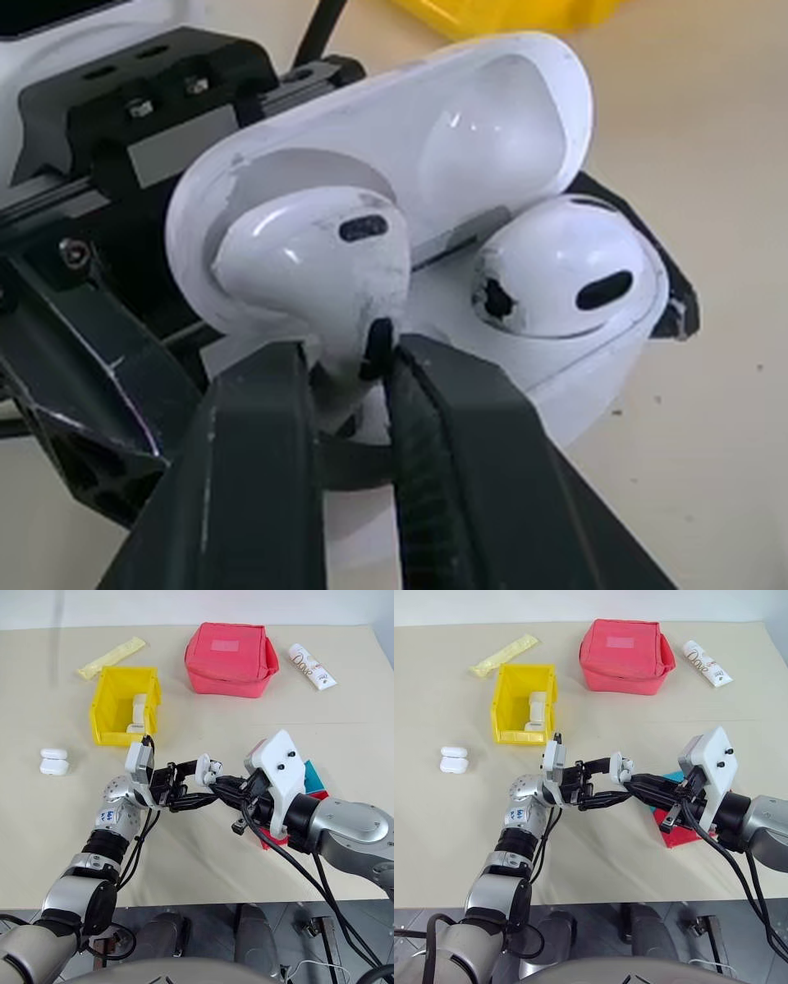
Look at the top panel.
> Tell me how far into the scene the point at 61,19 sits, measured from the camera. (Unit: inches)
6.6 in
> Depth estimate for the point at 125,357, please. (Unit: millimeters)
131 mm
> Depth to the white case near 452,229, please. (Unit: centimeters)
12.8 cm
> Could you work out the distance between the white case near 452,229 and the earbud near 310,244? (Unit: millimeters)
25 mm
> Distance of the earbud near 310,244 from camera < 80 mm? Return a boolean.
false
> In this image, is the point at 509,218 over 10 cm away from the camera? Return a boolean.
true
